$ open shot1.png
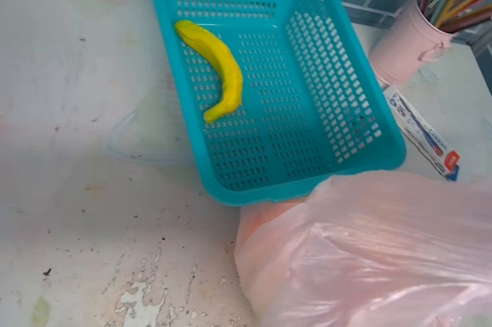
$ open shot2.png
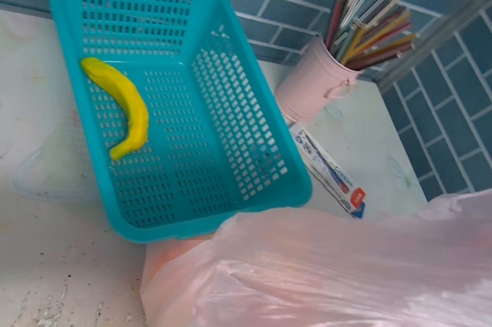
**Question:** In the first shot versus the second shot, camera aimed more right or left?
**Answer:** left

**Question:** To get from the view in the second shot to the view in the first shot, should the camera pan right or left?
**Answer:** left

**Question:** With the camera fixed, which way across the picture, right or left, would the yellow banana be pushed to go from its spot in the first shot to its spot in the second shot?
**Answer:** left

